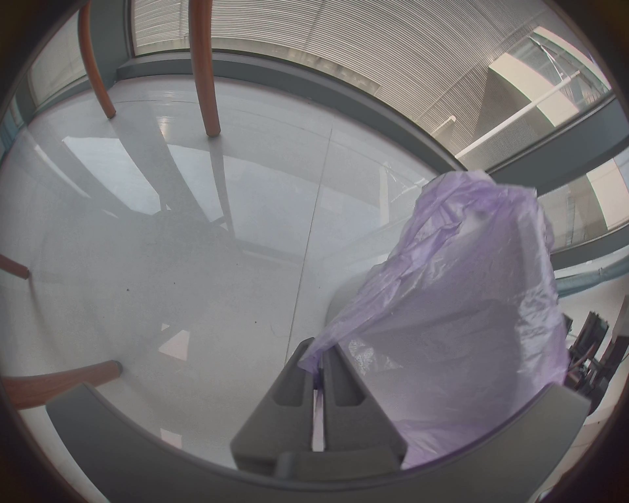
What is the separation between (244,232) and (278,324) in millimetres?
136

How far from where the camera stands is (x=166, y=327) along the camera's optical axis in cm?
17.0

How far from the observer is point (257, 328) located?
0.689 feet

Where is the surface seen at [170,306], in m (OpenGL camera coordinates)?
(-0.190, -0.071, -0.178)

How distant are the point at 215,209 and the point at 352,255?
22.5 centimetres

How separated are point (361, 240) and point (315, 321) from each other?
0.156 meters

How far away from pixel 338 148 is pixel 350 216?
0.161 metres

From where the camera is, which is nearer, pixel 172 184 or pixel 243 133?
pixel 172 184

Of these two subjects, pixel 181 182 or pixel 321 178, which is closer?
pixel 181 182

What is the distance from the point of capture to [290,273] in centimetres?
24.0

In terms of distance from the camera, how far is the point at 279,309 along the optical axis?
225 mm

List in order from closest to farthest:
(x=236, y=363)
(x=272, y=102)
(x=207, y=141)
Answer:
(x=236, y=363) < (x=207, y=141) < (x=272, y=102)

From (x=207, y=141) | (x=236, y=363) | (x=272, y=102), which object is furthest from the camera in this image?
(x=272, y=102)

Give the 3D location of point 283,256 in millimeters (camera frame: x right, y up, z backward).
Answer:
(-44, -5, -242)

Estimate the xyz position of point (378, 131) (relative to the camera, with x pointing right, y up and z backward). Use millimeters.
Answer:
(178, 338, -394)

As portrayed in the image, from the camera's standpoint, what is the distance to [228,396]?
17.5cm

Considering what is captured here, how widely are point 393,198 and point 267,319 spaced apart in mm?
341

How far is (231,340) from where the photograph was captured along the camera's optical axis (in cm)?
19.6

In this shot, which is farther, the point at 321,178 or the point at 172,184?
the point at 321,178

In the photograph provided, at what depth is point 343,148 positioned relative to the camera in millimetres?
329

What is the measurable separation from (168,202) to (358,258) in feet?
1.035

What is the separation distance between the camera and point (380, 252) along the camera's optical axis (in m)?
0.300

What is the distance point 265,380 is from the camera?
197mm
